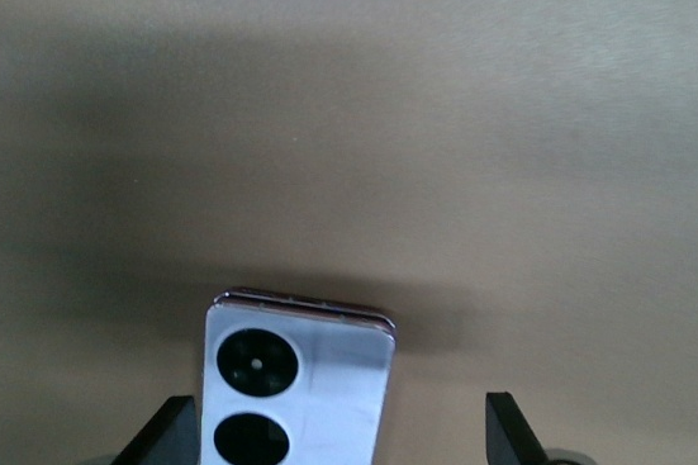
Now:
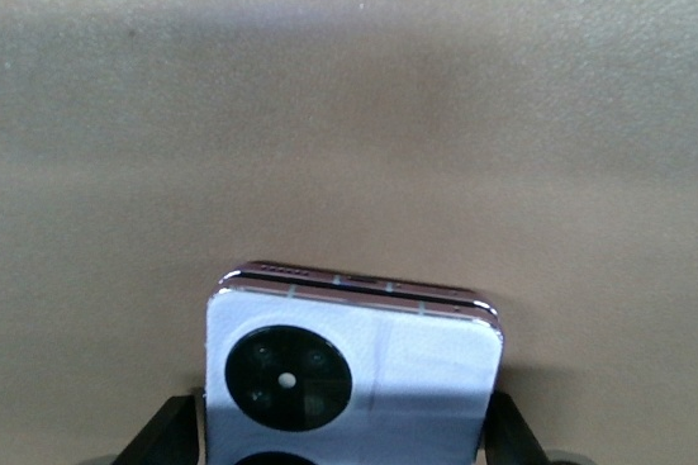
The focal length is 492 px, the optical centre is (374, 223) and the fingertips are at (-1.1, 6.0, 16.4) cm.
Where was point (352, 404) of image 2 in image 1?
[298, 380]
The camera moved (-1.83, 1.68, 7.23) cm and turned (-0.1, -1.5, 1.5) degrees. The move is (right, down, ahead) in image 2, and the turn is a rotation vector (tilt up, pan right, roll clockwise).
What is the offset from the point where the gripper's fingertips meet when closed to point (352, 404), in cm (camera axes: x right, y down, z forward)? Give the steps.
Match in image 1: (298, 380)
Lens distortion: small
Without the rotation = (298, 380) rotated by (0.1, 1.5, -1.5) degrees = (315, 380)
Parallax in x = 315 − 352 = -37 px
Pixels from centre = 315 − 374 = -59 px
Depth = (focal length × move right − pixels from centre × move ahead) / parallax = (492 × (-1.83) − (-59) × 7.23) / (-37) = (-900.36 − (-426.57)) / (-37) = -473.79 / (-37) = 12.8 cm
Right of the camera = (x − centre x) × depth / focal length = (352 − 374) × 12.8 / 492 = -0.6 cm
Down from the camera = (y − centre y) × depth / focal length = (404 − 223) × 12.8 / 492 = 4.7 cm
Offset = (right, down, depth) − fingertips = (-0.6, 4.7, 12.8) − (-1.1, 6.0, 16.4) = (0.5, -1.3, -3.6) cm
If I closed now, would that point be between the fingertips? maybe
